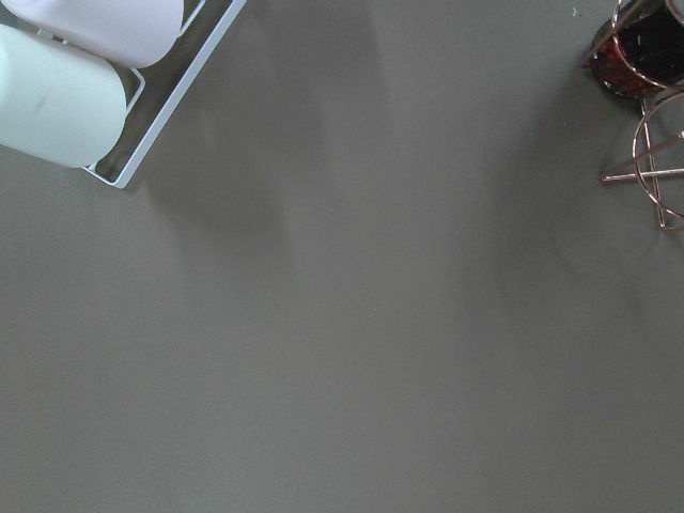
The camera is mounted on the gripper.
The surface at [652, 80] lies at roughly 12.8 inches from the camera.
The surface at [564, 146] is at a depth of 15.0 inches.
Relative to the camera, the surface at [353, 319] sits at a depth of 15.2 inches.
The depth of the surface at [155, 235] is 15.9 inches.
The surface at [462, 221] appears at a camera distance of 15.1 inches.
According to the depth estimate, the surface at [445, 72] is 15.5 inches from the camera.
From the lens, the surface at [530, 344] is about 14.7 inches away.
